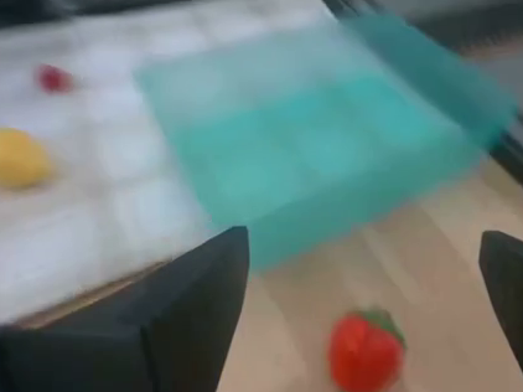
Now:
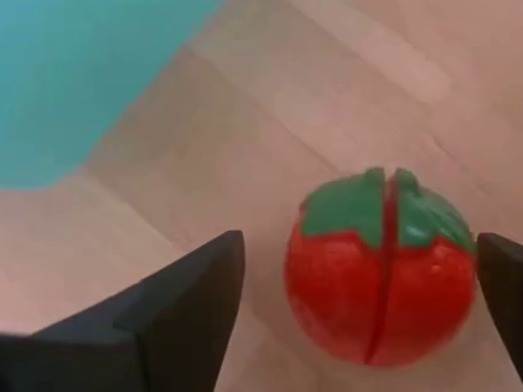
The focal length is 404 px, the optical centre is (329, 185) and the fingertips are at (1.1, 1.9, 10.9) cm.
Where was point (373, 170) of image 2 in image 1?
[380, 307]
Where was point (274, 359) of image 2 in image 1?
[305, 386]
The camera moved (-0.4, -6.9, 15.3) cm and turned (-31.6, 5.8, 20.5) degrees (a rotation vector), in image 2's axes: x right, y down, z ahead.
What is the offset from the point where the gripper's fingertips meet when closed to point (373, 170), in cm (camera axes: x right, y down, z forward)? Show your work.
Match in image 1: (380, 307)
Lens distortion: small
Corrected for the turn = (380, 307) rotated by (31.6, -5.8, -20.5) degrees = (337, 65)
Parallax in y = 65 − 170 = -105 px
Pixels from centre = 65 − 185 = -120 px
Depth = (focal length × move down − pixels from centre × move ahead) / parallax = (404 × (-6.9) − (-120) × 15.3) / (-105) = (-2787.6 − (-1836)) / (-105) = -951.6 / (-105) = 9.1 cm
Right of the camera = (x − centre x) × depth / focal length = (373 − 329) × 9.1 / 404 = 1.0 cm
Down from the camera = (y − centre y) × depth / focal length = (170 − 185) × 9.1 / 404 = -0.3 cm
Offset = (right, down, depth) − fingertips = (1.0, -0.3, 9.1) − (1.1, 1.9, 10.9) = (-0.1, -2.2, -1.8) cm
Would closing now pinch that exact spot? no
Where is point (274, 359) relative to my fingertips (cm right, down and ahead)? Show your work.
Match in image 1: (305, 386)
Lens distortion: small
Corrected for the turn = (305, 386) rotated by (31.6, -5.8, -20.5) degrees = (295, 156)
Parallax in y = 156 − 359 = -203 px
Pixels from centre = 156 − 185 = -29 px
Depth = (focal length × move down − pixels from centre × move ahead) / parallax = (404 × (-6.9) − (-29) × 15.3) / (-203) = (-2787.6 − (-443.7)) / (-203) = -2343.9 / (-203) = 11.5 cm
Right of the camera = (x − centre x) × depth / focal length = (274 − 329) × 11.5 / 404 = -1.6 cm
Down from the camera = (y − centre y) × depth / focal length = (359 − 185) × 11.5 / 404 = 5.0 cm
Offset = (right, down, depth) − fingertips = (-1.6, 5.0, 11.5) − (1.1, 1.9, 10.9) = (-2.7, 3.1, 0.6) cm
Would closing now pinch that exact spot? no
